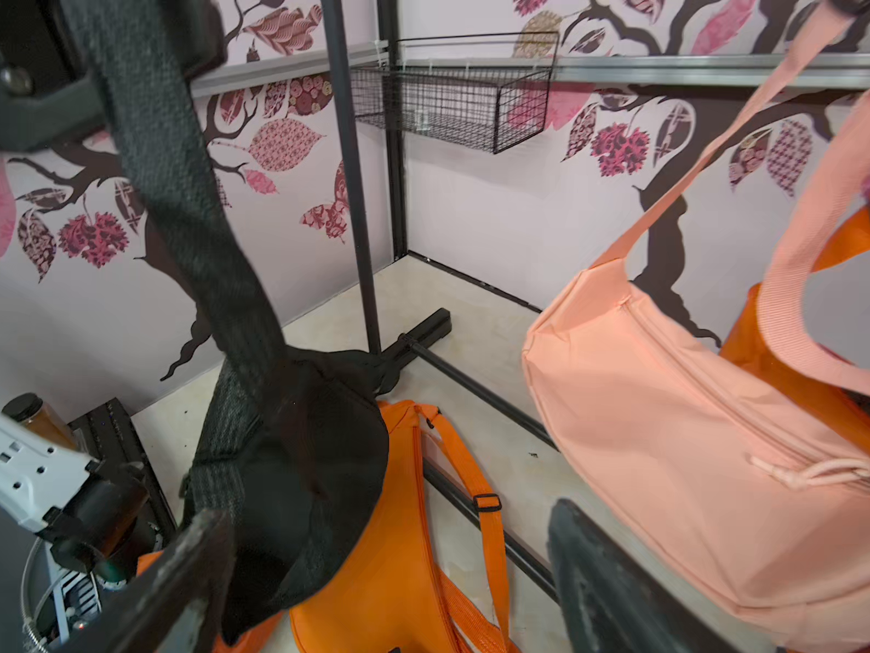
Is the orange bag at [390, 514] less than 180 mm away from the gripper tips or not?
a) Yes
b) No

b

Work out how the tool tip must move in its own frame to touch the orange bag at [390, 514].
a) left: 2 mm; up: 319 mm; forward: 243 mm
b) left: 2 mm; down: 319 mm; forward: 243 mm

b

